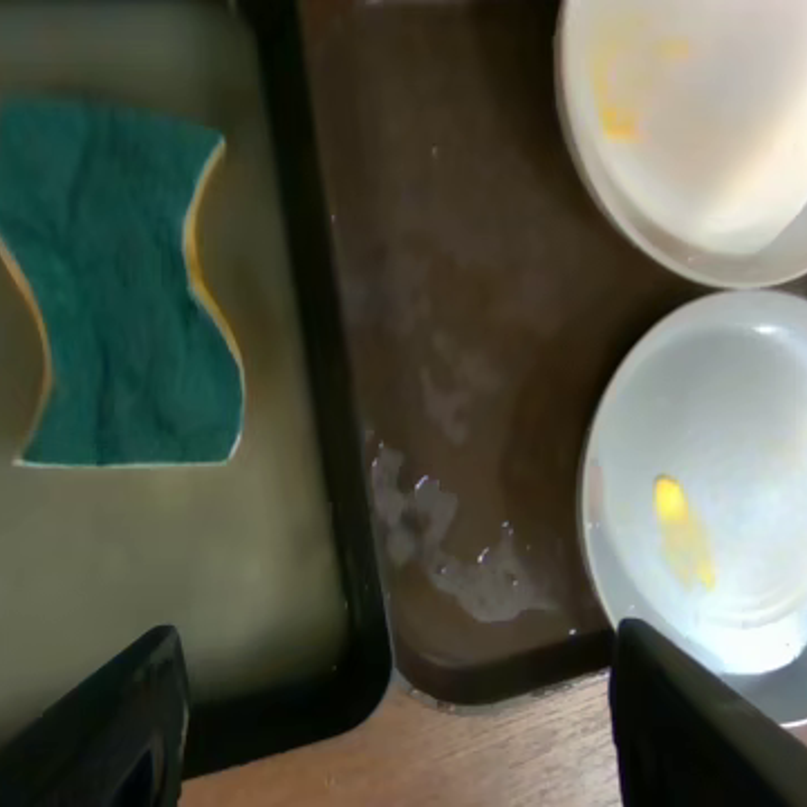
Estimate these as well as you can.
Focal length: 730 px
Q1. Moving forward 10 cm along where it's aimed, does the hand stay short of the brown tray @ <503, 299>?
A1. yes

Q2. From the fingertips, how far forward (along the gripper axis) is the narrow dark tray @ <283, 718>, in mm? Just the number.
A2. 115

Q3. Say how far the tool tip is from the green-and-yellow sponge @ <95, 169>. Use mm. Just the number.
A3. 194

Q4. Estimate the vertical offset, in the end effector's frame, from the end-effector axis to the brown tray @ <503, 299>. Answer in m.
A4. 0.02 down

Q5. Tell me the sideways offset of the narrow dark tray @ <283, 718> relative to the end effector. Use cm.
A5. 4 left

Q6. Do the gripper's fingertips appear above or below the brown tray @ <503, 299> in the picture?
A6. below

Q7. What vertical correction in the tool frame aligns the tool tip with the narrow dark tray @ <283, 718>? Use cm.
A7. 14 down

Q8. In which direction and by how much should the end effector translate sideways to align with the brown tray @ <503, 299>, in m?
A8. 0.04 right

